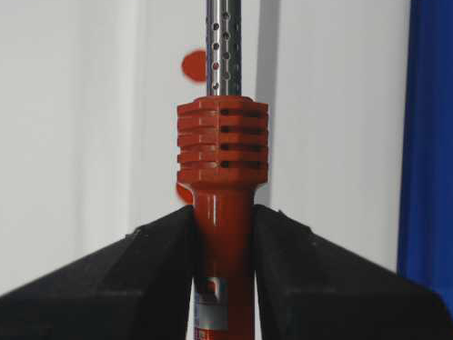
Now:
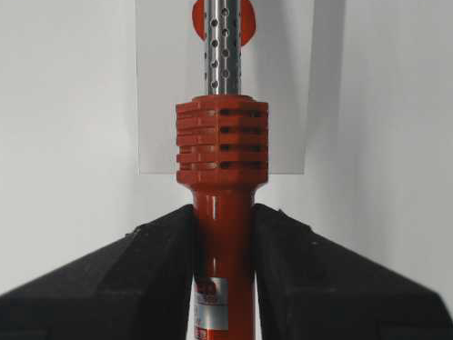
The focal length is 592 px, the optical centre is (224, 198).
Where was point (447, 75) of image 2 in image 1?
[366, 233]
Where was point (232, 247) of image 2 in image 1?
moved
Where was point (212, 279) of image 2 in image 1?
moved
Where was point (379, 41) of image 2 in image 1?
[322, 210]
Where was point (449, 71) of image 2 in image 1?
[368, 231]
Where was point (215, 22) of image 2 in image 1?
moved
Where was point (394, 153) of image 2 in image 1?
hidden
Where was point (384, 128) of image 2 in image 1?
hidden
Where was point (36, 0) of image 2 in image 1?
[99, 173]
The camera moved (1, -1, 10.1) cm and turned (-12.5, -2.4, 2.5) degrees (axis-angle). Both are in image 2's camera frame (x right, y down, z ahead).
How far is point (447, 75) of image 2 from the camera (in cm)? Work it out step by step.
Match in image 1: (366, 233)
Lens distortion: small
Corrected for the turn = (366, 233) rotated by (12.5, 2.4, -2.5) degrees = (393, 96)
Shift in x = 393 - 447 = -54 px
Pixels from centre = 393 - 224 = 169 px
Depth = (focal length * move right - pixels from centre * move ahead) / shift = (592 * 1 - 169 * 10.1) / (-54) = (592 - 1706.9) / (-54) = -1114.9 / (-54) = 20.6 cm
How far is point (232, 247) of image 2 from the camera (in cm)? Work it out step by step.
Match in image 1: it moved, so can't triangulate
Depth by eye ~ 14.9 cm
